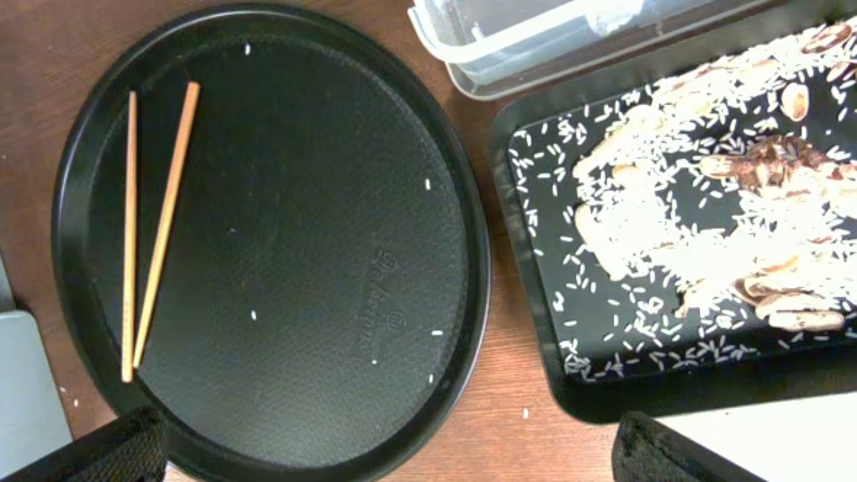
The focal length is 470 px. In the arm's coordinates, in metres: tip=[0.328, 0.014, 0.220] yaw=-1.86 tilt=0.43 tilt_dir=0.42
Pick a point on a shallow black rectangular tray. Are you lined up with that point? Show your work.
Shallow black rectangular tray: at (816, 372)
Going straight down, the gripper lands at: (485, 286)
Error right in the image ≈ 0.173 m
Error up in the image ≈ -0.037 m
Image right, in the arm's axes = (cos(yaw), sin(yaw)) = (cos(-1.86), sin(-1.86)) = (-0.285, -0.958)
Image up, in the arm's axes = (-sin(yaw), cos(yaw)) = (0.958, -0.285)
Move = error right × image right + error up × image up = 0.173 × (-0.285, -0.958) + (-0.037) × (0.958, -0.285) = (-0.085, -0.155) m
Goal = tip + move = (0.328, 0.014) + (-0.085, -0.155) = (0.243, -0.141) m
Distance to move = √((-0.085)² + (-0.155)²) = 0.177 m
Lined up (within 0.02 m)? 0.177 ≥ 0.02, so no
